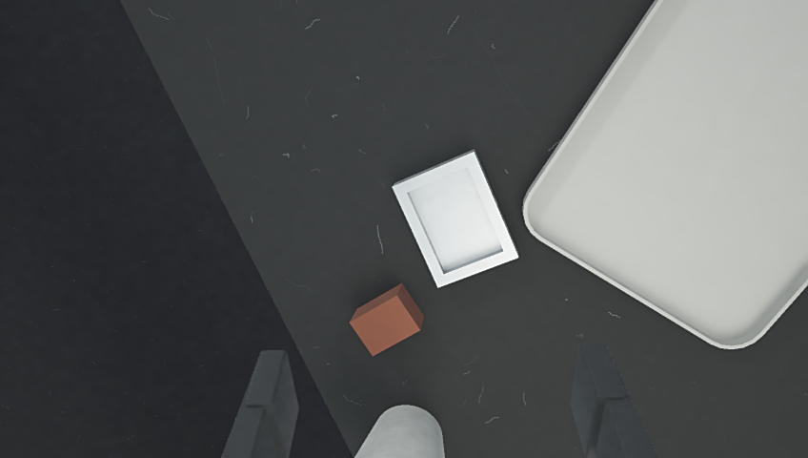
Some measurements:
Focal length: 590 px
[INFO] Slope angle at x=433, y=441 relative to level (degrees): 82°
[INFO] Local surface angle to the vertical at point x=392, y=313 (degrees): 90°
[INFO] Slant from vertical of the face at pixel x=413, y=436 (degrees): 8°
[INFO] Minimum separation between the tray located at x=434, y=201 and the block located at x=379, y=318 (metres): 0.027 metres
